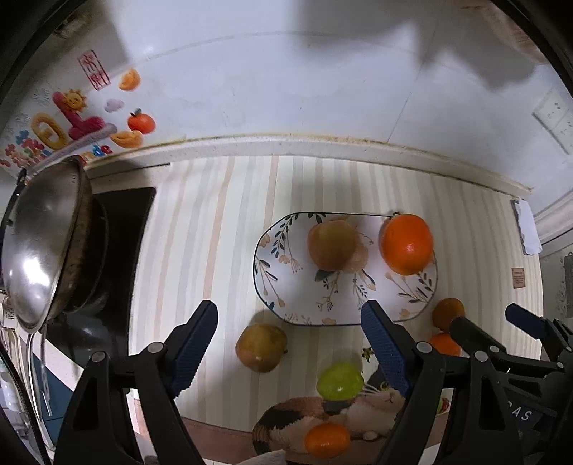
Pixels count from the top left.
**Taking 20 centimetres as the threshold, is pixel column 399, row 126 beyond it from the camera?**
yes

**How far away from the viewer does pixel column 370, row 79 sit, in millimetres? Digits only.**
219

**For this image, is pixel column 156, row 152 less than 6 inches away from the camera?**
no

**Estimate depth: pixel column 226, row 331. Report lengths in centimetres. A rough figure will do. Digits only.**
29

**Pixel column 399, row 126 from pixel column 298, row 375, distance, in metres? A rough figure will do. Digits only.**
0.41

